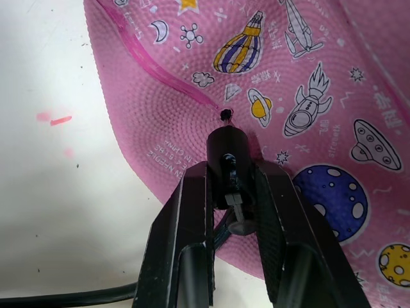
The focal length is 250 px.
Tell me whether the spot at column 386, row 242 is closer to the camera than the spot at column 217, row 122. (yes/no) Yes.
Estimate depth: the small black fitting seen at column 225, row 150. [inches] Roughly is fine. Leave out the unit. 4
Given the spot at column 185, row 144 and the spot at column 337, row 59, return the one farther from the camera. spot at column 185, row 144
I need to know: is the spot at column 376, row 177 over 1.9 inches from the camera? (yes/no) Yes.
